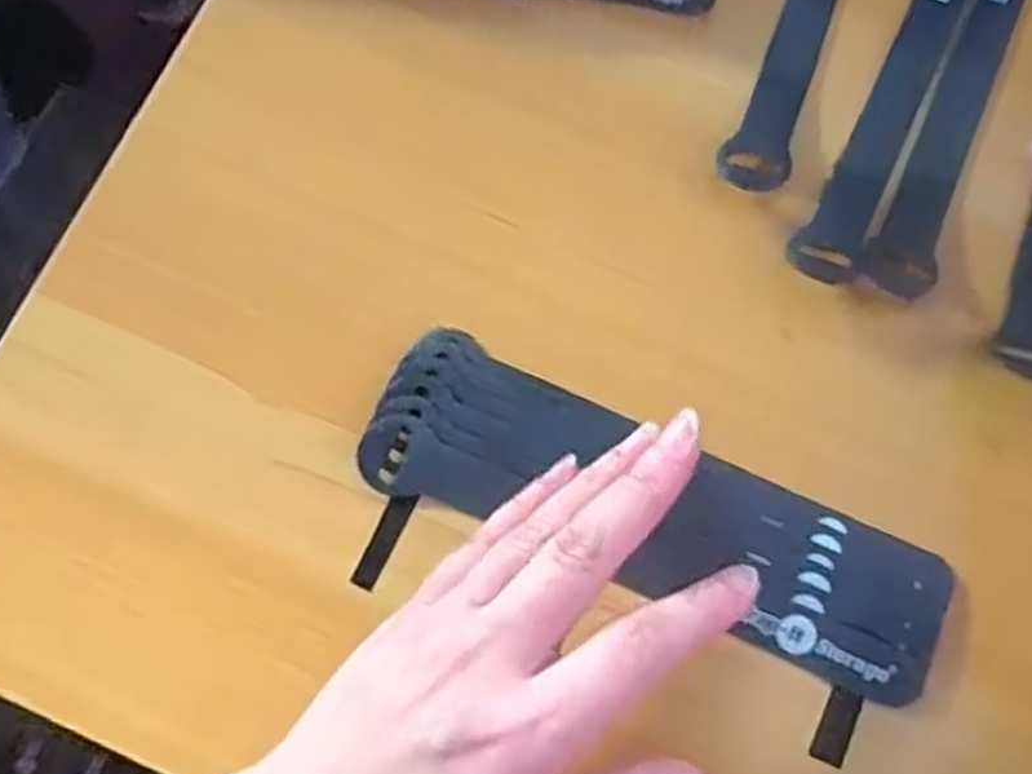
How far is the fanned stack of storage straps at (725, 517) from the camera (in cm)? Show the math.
Opposite edges: (379, 396), (933, 660)
Real size ~ 20.8 cm
Size in the image = sqrt((933 - 379)**2 + (660 - 396)**2) = 614 px
Focal length ~ 990 px
Distance from the camera = focal length * real size / size in the image = 990 * 20.8 / 614 = 33.5 cm
